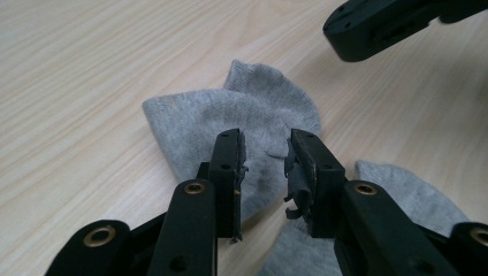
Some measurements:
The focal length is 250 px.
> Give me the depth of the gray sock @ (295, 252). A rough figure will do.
12 centimetres
